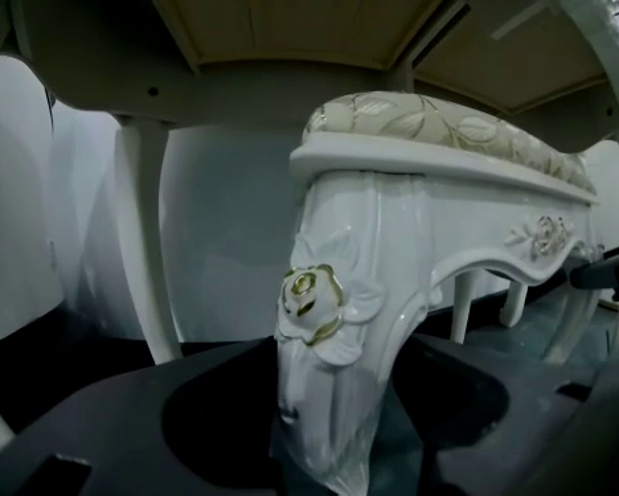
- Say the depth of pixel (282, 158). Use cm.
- It's roughly 36.4 centimeters from the lens.
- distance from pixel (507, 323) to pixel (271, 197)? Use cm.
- roughly 78.8 centimeters
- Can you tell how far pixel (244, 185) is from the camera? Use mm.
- 365 millimeters, roughly.
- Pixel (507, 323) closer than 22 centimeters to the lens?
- No
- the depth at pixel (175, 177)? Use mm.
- The depth is 346 millimeters.
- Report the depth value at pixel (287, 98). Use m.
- The camera is 0.270 meters from pixel (287, 98).
